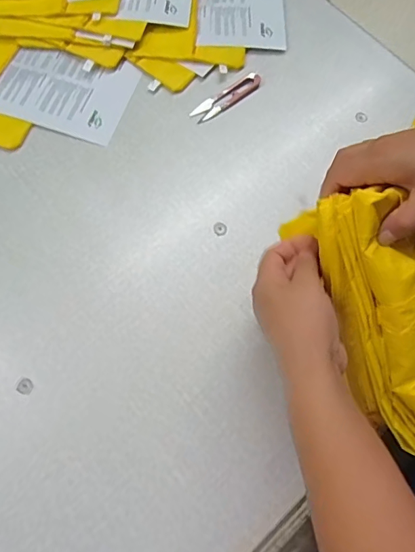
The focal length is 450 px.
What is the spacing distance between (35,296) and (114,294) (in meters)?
0.079

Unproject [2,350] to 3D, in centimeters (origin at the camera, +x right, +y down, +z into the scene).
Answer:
(-19.9, 7.0, 45.2)

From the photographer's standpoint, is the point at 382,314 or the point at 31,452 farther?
the point at 31,452

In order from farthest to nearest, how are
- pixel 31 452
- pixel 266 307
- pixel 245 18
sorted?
pixel 245 18 > pixel 31 452 > pixel 266 307

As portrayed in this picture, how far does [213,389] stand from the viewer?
0.450m

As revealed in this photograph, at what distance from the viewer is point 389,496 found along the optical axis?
291 mm

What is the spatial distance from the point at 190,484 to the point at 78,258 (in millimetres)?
243

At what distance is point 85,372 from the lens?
44.8 centimetres

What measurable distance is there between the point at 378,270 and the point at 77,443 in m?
0.306

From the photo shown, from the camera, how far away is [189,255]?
1.592ft

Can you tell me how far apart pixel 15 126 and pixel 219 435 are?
408 millimetres

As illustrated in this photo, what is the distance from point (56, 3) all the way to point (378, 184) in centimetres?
48.3

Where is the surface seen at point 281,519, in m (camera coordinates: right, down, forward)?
(0.065, 0.211, 0.423)

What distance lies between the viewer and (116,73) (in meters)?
0.545

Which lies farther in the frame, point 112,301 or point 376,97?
point 376,97

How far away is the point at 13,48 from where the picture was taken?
549mm

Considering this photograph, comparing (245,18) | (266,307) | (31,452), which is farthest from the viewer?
(245,18)

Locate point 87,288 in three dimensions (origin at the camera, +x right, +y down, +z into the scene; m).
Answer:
(-0.123, 0.010, 0.470)

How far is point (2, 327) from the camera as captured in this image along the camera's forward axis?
0.456 meters

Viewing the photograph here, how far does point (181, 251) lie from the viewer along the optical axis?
1.594 feet

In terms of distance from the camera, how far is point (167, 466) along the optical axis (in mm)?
430

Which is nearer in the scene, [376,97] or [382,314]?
[382,314]

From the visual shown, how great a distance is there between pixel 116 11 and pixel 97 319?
40.0 cm
